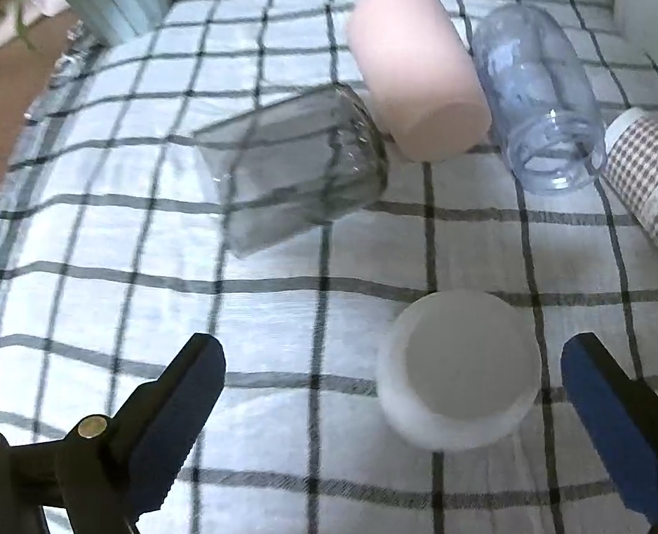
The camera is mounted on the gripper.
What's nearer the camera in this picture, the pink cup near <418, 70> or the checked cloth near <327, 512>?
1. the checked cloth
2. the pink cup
1.
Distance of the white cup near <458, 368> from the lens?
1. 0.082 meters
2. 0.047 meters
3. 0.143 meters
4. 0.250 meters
3.
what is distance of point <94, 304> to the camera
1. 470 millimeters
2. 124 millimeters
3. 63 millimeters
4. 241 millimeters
4.
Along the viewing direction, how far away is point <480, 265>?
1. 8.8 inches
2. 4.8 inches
1.
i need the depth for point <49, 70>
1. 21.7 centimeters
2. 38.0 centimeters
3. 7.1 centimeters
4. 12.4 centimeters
2.
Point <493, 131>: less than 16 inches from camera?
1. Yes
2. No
1.
